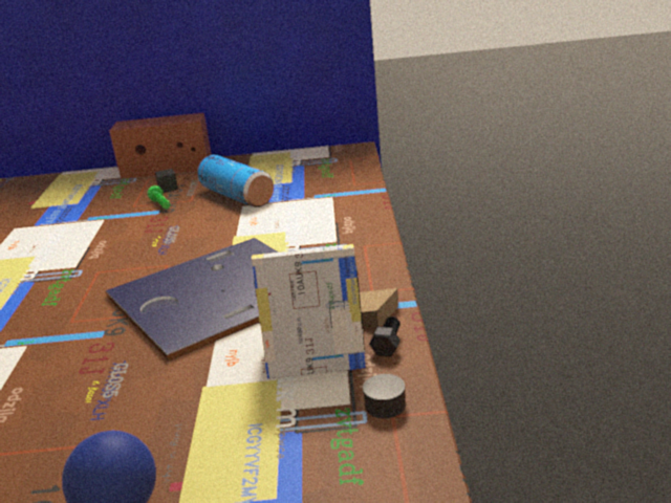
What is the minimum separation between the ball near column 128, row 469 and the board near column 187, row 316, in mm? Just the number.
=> 166
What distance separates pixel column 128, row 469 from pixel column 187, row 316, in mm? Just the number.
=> 288
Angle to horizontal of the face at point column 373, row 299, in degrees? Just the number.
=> 17
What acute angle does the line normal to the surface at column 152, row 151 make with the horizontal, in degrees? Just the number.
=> 0
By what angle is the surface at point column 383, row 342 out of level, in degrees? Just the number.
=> 89
